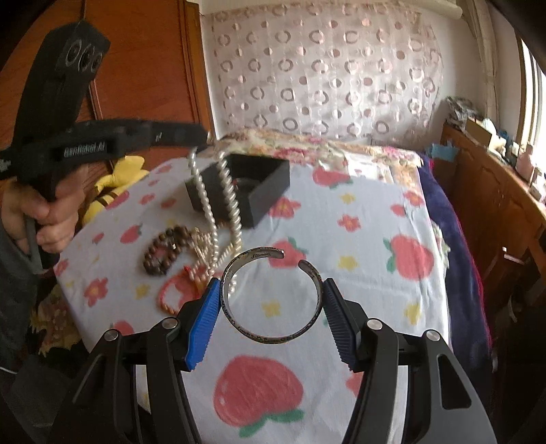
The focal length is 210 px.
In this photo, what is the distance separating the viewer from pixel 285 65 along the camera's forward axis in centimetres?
155.6

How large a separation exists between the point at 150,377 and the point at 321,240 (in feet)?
0.839

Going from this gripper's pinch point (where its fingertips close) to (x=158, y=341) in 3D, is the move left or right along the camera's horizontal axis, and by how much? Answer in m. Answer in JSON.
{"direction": "left", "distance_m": 0.043}

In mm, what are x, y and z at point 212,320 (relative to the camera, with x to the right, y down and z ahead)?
(-30, 45, 96)

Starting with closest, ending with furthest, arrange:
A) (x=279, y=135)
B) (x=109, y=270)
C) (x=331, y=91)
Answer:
1. (x=109, y=270)
2. (x=279, y=135)
3. (x=331, y=91)

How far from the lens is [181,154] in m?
1.200

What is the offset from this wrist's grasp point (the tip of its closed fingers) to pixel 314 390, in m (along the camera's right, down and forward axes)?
(0.036, 0.103, 0.013)

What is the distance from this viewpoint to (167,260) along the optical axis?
25.1 centimetres

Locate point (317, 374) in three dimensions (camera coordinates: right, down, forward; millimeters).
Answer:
(41, 129, 153)

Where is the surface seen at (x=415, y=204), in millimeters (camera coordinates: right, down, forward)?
(264, -48, 322)

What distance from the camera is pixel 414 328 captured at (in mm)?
168

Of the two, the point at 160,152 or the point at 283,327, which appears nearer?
the point at 283,327

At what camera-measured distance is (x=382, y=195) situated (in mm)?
345

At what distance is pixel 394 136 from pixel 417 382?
219.3 cm

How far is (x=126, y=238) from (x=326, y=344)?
355 millimetres

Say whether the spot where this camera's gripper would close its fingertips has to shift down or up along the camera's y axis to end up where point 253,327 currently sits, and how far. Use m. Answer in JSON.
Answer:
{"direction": "down", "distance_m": 0.060}

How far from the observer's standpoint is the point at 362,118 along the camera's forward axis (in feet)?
5.528

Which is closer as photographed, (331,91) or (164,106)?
(164,106)

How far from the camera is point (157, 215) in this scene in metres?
0.352

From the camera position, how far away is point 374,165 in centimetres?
103.0

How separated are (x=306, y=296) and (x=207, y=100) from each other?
2.450 m

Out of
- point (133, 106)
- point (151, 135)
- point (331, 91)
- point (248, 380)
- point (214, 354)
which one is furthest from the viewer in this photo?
point (331, 91)

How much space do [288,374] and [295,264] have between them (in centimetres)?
13.0

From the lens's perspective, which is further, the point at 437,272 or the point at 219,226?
the point at 219,226

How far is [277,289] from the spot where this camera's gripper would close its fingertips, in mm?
102

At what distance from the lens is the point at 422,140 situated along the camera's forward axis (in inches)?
60.39

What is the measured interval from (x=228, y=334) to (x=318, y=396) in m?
0.106
